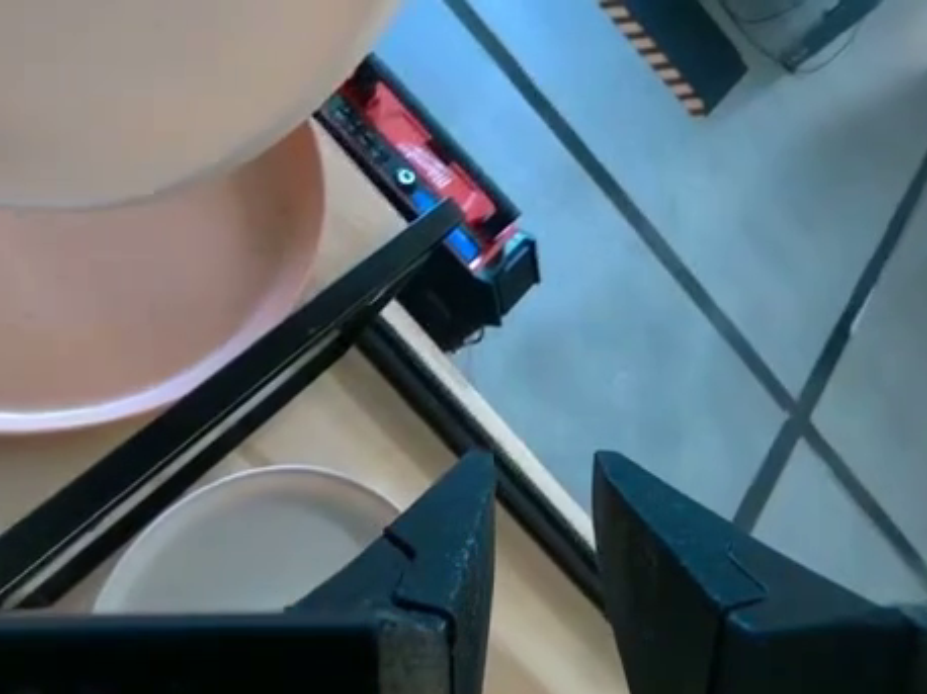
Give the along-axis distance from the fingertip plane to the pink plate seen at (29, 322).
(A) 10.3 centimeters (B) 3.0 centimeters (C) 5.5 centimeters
(A)
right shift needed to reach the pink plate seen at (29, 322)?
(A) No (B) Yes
(A)
